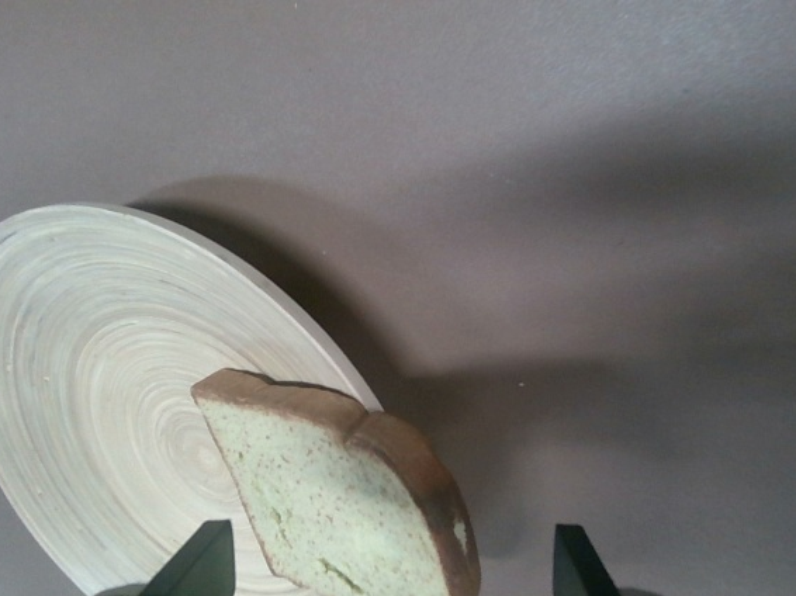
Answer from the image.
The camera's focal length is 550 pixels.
Question: Dragging the plate @ (x=114, y=308) to the left in the image: toward the centre or away from the centre?
Answer: away from the centre

Question: For the plate @ (x=114, y=308) to come early in a sideways sweep across the picture, which side should the sweep start on, left or right?
Answer: left

